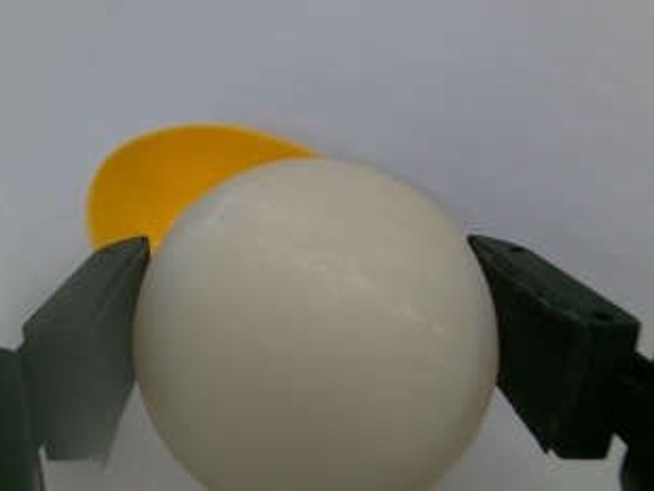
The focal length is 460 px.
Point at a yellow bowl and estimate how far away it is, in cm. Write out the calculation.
Pixel: (161, 170)
Edges: (87, 228), (251, 132)
Size in the image = sqrt((251 - 87)^2 + (228 - 132)^2) = 190 px
Actual size ≈ 6.6 cm
Depth = focal length * actual size / size in the image = 460 * 6.6 / 190 = 16.0 cm
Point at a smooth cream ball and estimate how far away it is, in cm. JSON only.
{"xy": [314, 326], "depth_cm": 6.7}
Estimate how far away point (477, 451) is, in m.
0.16
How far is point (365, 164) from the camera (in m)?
0.21
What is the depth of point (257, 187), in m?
0.08
